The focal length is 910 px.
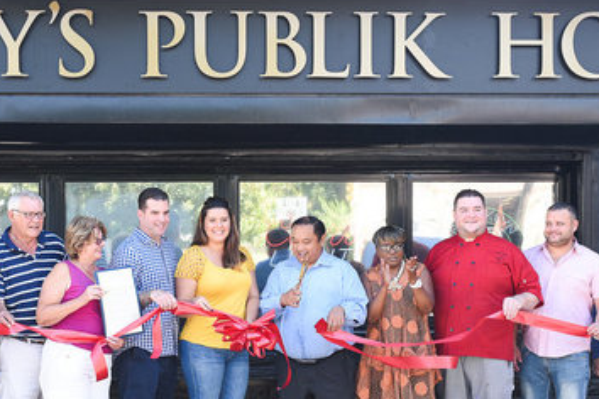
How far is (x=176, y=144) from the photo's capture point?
22.7ft

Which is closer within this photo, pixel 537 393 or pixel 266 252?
pixel 537 393

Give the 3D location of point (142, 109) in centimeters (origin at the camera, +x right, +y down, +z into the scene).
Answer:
(-116, -67, 666)

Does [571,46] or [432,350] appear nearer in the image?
[432,350]

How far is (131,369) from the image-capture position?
219 inches

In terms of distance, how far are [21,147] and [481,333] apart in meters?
3.63

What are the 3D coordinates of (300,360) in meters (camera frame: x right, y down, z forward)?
(0.01, 1.06, 5.89)

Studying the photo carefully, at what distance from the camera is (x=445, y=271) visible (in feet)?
19.6

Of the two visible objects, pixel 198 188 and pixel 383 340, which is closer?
pixel 383 340

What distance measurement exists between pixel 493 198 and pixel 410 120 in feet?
3.54

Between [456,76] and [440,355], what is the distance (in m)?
2.18

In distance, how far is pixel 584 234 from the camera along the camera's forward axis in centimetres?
721

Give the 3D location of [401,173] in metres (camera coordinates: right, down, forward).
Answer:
(0.80, -0.20, 7.28)

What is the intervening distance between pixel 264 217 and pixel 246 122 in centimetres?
86

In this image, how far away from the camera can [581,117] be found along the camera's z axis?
6.97m

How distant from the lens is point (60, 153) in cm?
684

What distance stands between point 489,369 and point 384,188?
194 cm

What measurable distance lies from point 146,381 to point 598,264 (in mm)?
2985

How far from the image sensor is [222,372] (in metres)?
5.70

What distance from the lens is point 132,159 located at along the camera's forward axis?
6.95 meters

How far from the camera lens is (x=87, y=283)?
17.4 feet
